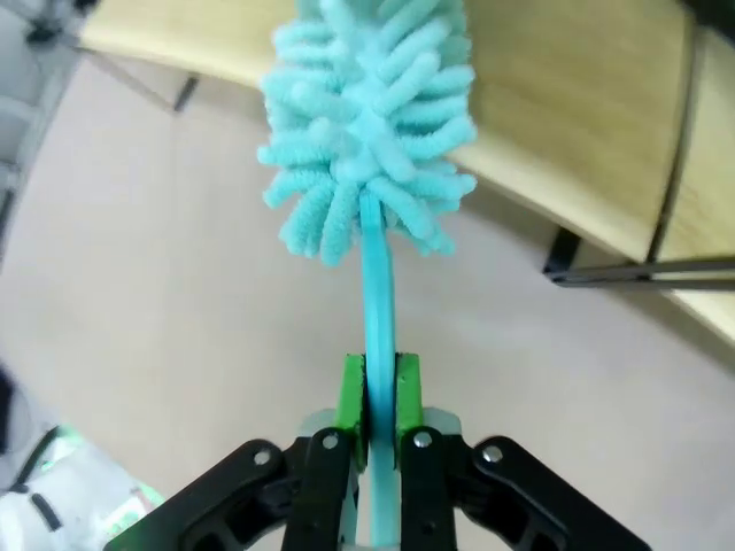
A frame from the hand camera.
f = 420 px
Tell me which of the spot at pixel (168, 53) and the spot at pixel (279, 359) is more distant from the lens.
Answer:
the spot at pixel (279, 359)
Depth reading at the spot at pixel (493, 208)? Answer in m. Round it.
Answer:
about 0.34 meters
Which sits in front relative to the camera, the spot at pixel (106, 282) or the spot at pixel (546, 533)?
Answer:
the spot at pixel (546, 533)
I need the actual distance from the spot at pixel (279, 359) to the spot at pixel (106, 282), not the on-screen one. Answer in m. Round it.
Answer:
about 0.21 meters
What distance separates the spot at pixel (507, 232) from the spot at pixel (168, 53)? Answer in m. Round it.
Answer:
about 0.29 meters
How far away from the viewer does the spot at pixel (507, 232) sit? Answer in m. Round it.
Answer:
about 0.34 meters
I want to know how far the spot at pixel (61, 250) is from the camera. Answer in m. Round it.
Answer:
about 0.40 meters
